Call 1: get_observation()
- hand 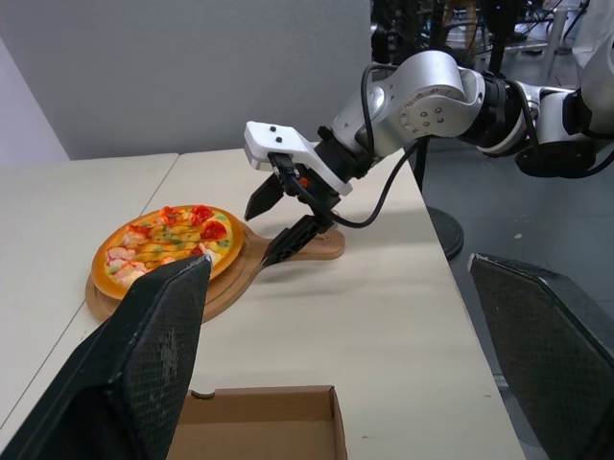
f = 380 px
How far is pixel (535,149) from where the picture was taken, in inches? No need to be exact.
13

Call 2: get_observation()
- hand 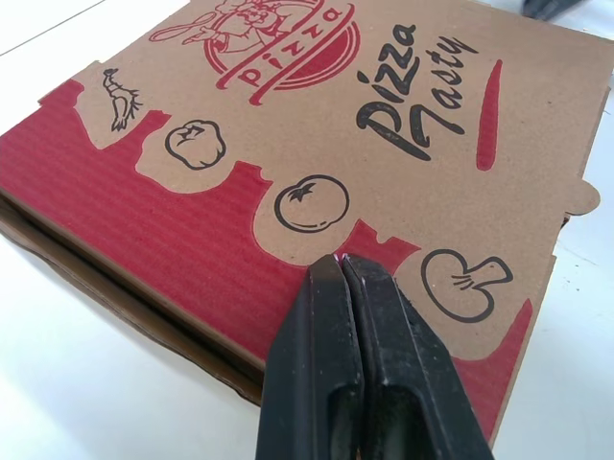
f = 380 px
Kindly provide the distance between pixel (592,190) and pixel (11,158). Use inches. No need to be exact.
8

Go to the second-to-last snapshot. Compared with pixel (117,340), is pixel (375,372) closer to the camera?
No

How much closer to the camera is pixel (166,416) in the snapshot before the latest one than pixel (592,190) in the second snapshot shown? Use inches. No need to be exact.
2

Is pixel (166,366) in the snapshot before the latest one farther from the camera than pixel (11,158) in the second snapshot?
No

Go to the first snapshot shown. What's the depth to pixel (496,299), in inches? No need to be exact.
4

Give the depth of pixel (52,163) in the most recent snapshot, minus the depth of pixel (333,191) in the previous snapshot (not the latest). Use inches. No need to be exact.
-9

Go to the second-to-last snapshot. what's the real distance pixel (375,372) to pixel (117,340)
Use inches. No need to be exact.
11

